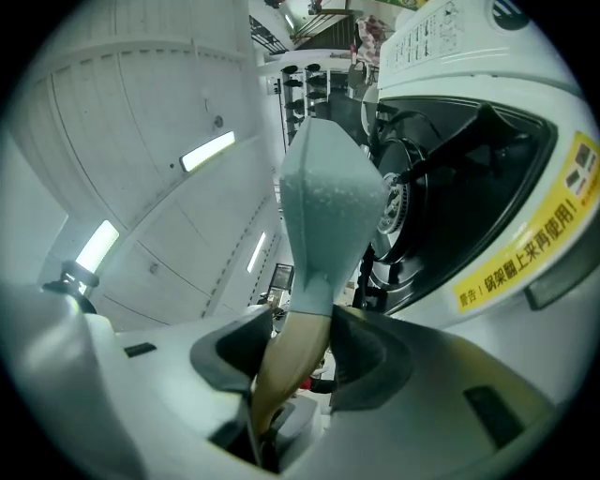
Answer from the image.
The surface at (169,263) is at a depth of 5 feet.
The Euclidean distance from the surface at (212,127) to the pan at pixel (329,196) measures 9 feet.
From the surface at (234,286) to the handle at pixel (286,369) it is 12 feet.
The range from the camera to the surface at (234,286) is 10 feet.
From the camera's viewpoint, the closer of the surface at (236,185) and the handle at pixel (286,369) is the handle at pixel (286,369).
